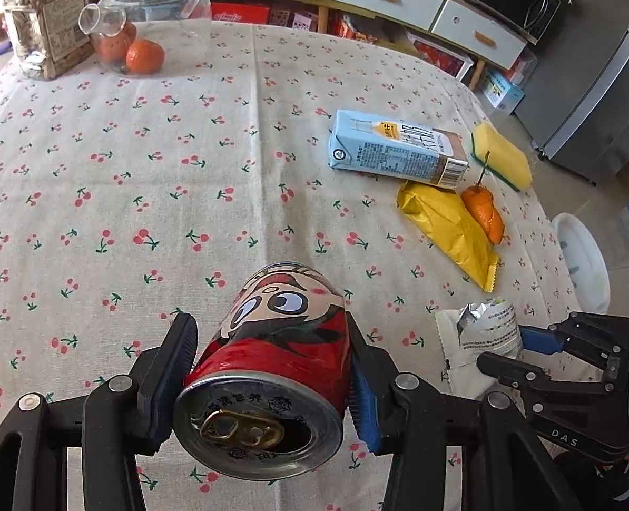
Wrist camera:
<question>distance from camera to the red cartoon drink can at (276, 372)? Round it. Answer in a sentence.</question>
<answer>Along the camera's viewing axis, the red cartoon drink can at (276, 372) is 0.07 m out.</answer>
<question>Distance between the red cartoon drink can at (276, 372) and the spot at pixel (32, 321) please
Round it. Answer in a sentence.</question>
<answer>The red cartoon drink can at (276, 372) and the spot at pixel (32, 321) sit about 0.17 m from each other.</answer>
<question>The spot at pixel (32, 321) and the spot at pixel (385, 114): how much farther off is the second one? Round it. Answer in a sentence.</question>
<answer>Depth-wise, the spot at pixel (385, 114) exceeds the spot at pixel (32, 321) by 0.20 m.</answer>
